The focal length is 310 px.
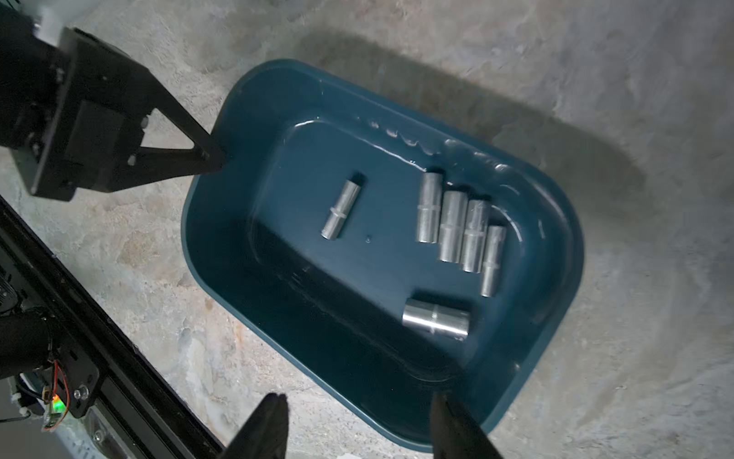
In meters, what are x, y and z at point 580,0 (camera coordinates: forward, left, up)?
(0.214, -0.141, 0.142)

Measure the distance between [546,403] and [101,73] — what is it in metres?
0.317

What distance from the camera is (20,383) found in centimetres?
33.4

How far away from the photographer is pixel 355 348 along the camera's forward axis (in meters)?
0.228

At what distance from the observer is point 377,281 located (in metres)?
0.243

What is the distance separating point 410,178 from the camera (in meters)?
0.237

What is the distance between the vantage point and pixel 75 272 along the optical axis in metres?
0.337

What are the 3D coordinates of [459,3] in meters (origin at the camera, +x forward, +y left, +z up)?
(0.233, -0.067, 0.155)

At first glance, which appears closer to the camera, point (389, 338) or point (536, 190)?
point (536, 190)

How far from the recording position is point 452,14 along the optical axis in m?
0.234

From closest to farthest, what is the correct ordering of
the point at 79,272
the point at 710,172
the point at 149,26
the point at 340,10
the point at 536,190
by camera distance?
the point at 536,190 < the point at 710,172 < the point at 340,10 < the point at 149,26 < the point at 79,272

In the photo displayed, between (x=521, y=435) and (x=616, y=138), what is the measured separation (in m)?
0.197

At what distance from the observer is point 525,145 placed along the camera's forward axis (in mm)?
220

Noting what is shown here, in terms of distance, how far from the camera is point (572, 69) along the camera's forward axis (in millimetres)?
214

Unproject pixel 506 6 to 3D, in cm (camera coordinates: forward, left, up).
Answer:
(22.5, -9.8, 14.7)

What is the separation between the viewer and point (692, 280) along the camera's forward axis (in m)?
0.196

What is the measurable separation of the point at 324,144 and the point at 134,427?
34.2 cm

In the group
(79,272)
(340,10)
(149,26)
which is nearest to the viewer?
(340,10)

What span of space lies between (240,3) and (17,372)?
1.385 ft

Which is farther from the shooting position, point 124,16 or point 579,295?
point 124,16

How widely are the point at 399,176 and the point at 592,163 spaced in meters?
0.126

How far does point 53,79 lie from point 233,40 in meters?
0.176

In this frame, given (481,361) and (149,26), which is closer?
(481,361)
